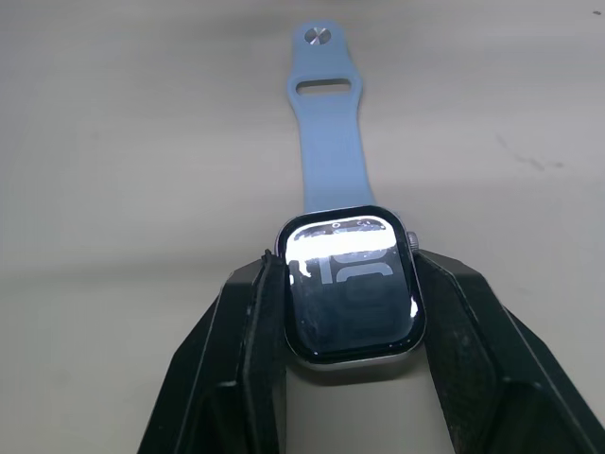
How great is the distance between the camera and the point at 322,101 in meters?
0.131

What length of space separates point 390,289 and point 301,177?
50 millimetres

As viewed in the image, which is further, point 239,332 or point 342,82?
point 342,82

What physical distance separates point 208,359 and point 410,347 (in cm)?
4.8

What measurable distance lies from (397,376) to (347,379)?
13 mm

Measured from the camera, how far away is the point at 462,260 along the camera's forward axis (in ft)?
0.359

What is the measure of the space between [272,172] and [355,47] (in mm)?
62

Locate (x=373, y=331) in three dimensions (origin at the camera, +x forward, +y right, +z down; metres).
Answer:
(0.088, 0.017, 0.026)

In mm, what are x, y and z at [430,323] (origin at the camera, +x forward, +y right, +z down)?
(85, 30, 23)

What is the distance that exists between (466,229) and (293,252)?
5.5 cm

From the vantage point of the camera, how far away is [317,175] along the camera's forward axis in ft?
0.392

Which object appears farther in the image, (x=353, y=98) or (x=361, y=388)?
(x=353, y=98)

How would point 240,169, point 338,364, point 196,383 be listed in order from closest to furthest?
point 196,383 → point 338,364 → point 240,169

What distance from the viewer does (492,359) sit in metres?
0.059

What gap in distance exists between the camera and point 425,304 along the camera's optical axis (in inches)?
3.42

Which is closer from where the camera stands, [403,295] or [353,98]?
[403,295]

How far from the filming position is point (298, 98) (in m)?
0.132

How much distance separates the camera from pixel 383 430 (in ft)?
0.296

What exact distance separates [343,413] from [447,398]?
2.9 cm

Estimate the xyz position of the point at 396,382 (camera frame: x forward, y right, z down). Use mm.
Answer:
(94, 24, 41)

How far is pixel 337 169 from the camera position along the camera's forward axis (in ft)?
0.393

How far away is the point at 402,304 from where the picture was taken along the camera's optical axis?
0.088m

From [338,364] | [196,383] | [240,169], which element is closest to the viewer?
[196,383]
